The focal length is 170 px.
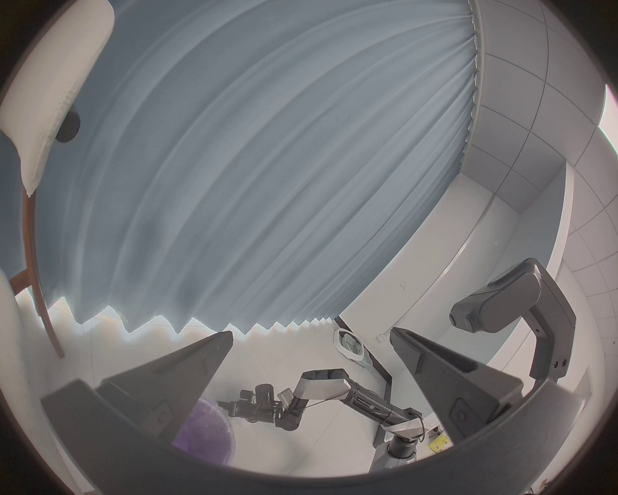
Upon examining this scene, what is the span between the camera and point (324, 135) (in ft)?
1.544

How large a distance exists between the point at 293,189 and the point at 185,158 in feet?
1.025

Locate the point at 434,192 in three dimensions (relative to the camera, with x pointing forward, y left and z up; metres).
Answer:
(1.464, -1.313, 0.580)

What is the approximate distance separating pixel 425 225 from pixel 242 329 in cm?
226.0

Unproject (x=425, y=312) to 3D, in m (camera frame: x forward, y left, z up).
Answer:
(1.651, -1.366, -0.754)

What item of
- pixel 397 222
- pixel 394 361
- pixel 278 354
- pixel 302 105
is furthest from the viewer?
pixel 394 361

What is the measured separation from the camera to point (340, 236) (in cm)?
88.1

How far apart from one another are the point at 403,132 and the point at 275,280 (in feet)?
3.127

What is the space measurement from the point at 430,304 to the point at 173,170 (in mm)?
2352

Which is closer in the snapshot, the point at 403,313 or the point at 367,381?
the point at 367,381

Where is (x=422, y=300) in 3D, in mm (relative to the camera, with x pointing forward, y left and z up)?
(1710, -1338, -627)

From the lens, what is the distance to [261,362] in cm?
83.6

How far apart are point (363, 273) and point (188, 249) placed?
4.688ft

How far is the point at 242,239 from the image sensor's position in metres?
0.522

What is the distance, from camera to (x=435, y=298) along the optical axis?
1.635 metres

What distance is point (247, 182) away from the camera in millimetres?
488

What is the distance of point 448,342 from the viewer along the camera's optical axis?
4.065ft

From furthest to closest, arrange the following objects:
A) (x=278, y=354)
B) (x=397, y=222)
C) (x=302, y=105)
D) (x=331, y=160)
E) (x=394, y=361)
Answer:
(x=394, y=361) → (x=397, y=222) → (x=278, y=354) → (x=331, y=160) → (x=302, y=105)

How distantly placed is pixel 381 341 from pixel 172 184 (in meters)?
2.365

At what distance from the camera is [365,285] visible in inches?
77.75

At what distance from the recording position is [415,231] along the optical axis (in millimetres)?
1904

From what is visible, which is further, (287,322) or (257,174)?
(287,322)
